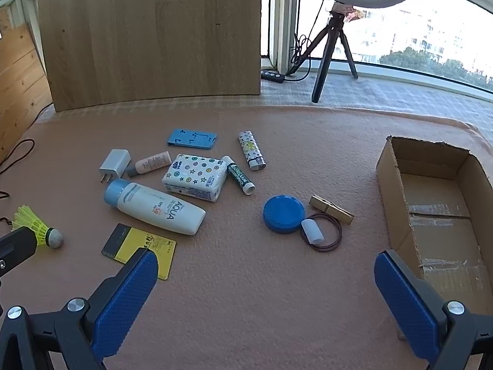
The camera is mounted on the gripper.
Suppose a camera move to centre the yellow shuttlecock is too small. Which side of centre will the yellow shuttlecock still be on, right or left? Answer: Left
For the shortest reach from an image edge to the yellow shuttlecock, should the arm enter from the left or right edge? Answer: Left
